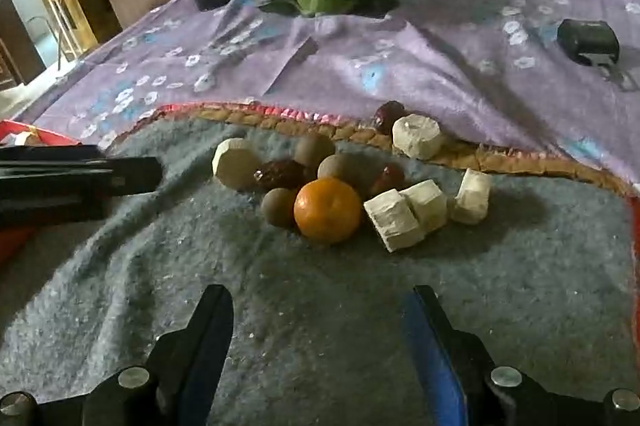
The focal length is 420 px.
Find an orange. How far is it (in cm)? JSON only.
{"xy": [329, 205], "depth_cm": 20.4}
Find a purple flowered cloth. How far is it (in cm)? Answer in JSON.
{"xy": [469, 51], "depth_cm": 33.0}
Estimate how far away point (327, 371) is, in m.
0.17
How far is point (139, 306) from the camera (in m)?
0.21
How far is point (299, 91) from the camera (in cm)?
33.6
